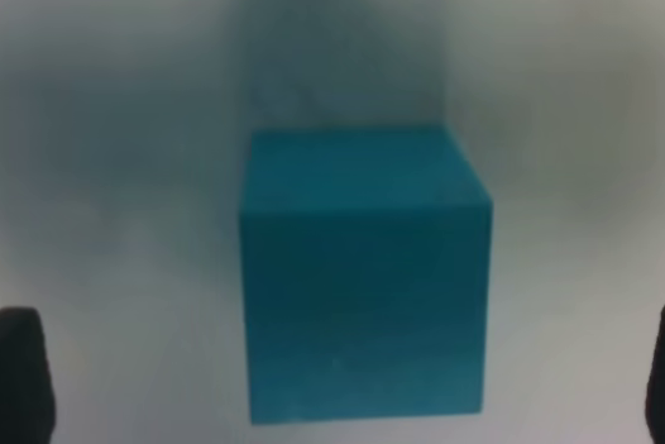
Q: Estimate the left/right move needed to align the gripper with the blue block at x=367, y=223. Give it in centimeters.
A: 0.1cm to the right
